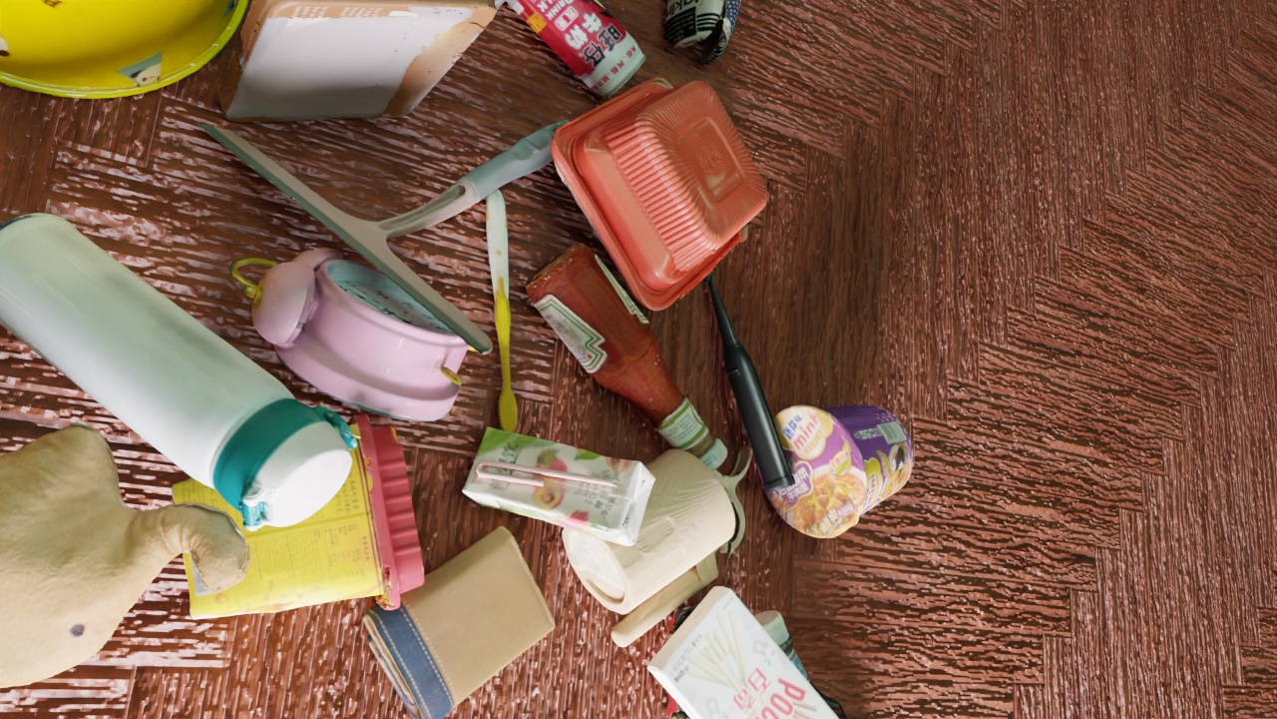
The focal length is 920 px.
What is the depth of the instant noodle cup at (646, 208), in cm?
74.1
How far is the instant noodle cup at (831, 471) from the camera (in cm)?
79.0
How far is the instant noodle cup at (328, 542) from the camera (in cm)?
54.8
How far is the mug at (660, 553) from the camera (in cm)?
69.4
